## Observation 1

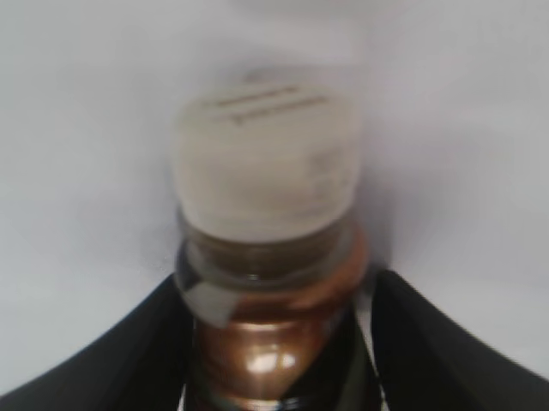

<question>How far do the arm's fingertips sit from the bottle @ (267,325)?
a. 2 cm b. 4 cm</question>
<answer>b</answer>
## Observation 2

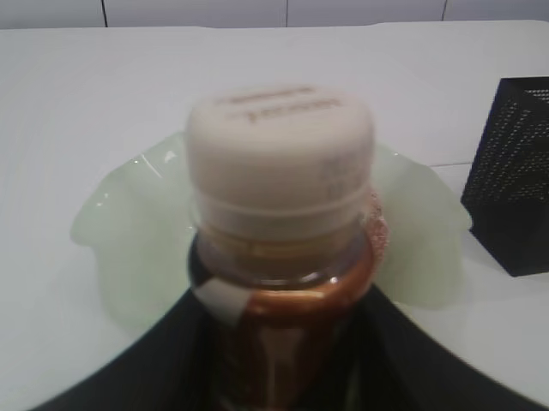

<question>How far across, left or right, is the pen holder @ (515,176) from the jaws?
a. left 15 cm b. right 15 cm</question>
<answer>b</answer>
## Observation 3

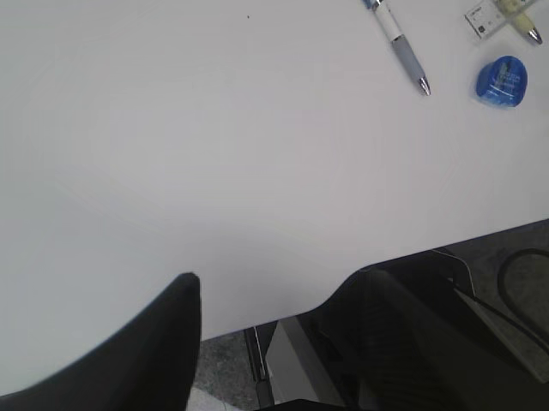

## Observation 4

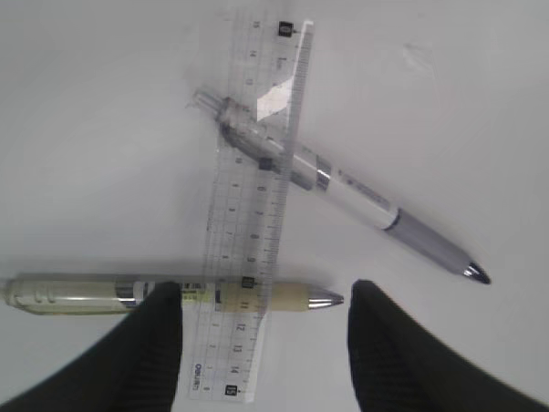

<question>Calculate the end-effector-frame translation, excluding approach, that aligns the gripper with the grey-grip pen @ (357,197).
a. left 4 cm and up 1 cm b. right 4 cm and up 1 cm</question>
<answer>b</answer>
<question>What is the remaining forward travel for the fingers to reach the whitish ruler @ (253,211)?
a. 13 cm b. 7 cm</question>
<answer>b</answer>
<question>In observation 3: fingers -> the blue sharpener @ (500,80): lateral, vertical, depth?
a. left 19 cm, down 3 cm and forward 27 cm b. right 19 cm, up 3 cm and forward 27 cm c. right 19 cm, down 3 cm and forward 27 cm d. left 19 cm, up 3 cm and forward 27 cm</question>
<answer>b</answer>
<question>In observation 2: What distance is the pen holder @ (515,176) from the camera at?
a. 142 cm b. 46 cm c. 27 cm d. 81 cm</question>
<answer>c</answer>
